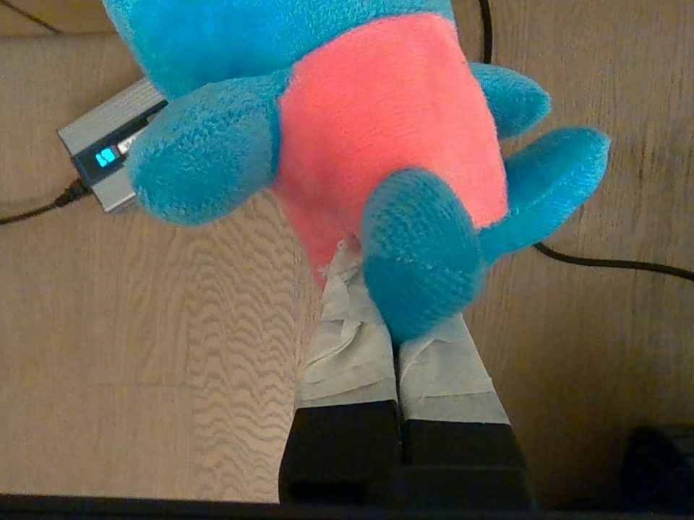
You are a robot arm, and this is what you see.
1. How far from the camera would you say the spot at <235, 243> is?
approximately 554 millimeters
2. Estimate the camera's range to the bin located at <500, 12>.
not in this picture
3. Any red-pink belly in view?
yes
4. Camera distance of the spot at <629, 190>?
approximately 539 millimeters
